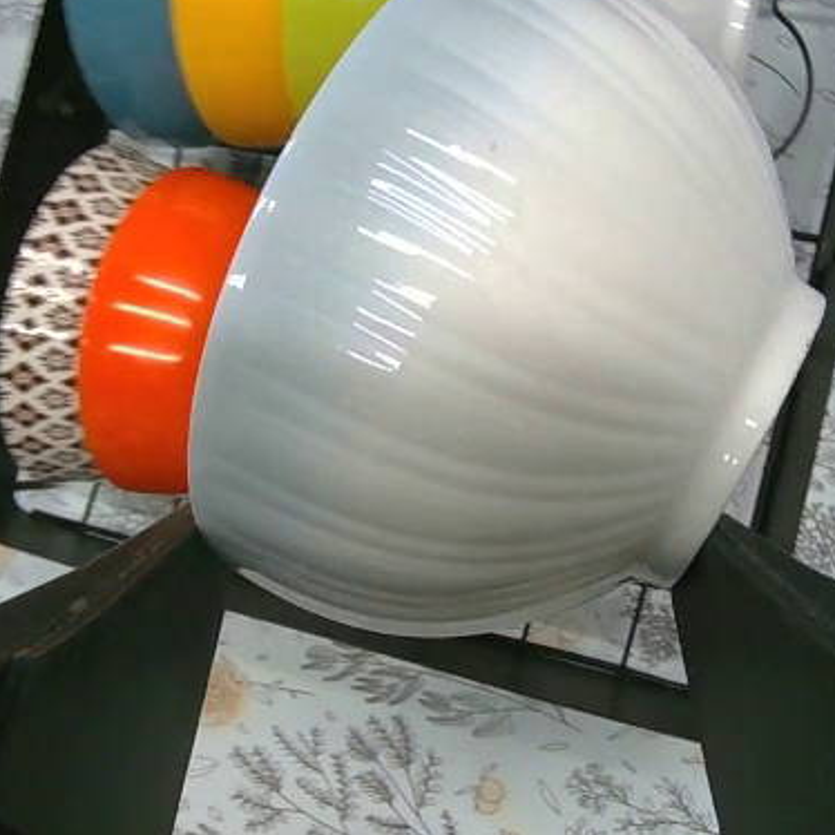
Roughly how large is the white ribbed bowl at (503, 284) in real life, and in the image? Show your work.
True size: about 9.7 cm
Edge pixels: (356, 626), (666, 7)
Size in pixels = sqrt((666 - 356)^2 + (626 - 7)^2) = 692 px
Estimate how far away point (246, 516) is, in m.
0.119
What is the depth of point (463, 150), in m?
0.101
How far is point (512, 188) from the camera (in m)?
0.101
